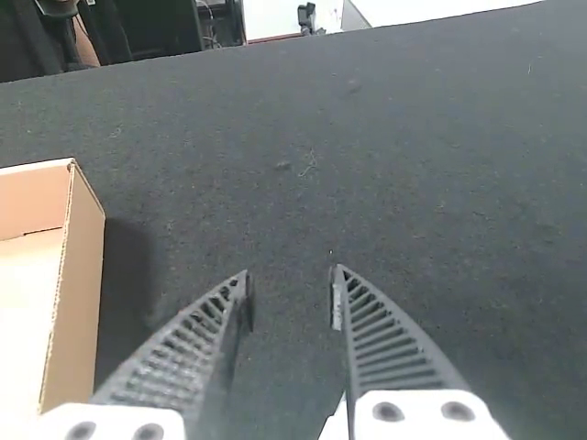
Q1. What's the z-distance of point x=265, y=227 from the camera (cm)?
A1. Close to 26.5 centimeters.

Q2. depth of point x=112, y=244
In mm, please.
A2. Its depth is about 264 millimeters.

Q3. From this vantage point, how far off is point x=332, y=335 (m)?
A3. The camera is 0.221 meters from point x=332, y=335.

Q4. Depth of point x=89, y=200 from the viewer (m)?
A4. 0.244 meters.

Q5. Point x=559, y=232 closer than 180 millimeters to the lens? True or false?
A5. false

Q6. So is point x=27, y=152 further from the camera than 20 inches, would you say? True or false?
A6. false

